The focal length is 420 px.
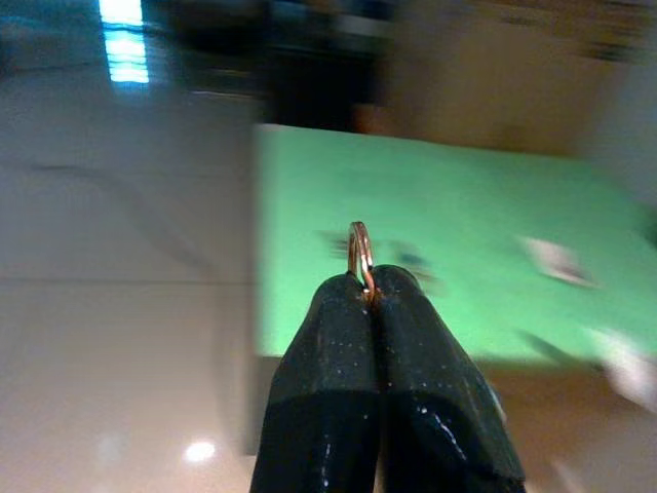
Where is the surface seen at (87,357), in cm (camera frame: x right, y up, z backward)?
(-51.8, -23.4, -86.8)

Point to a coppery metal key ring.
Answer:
(358, 252)

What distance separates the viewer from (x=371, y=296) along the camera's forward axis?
0.081 meters

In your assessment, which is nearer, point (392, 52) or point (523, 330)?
point (523, 330)

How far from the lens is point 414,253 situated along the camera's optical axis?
478 mm

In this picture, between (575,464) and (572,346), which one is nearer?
(572,346)

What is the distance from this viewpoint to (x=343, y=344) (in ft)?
0.214

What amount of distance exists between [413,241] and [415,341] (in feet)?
1.432

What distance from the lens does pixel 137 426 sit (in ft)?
2.622

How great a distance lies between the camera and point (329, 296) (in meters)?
0.079

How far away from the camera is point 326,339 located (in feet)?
0.216

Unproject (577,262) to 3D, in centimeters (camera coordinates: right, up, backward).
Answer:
(31.3, -1.9, -52.2)

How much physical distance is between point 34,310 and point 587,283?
3.516 ft

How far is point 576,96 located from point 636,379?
1.883ft

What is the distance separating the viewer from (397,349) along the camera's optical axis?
0.065 m

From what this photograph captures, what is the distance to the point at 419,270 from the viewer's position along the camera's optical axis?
1.496 ft

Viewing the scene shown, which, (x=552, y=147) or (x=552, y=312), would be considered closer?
(x=552, y=312)

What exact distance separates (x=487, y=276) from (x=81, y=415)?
79.4 cm
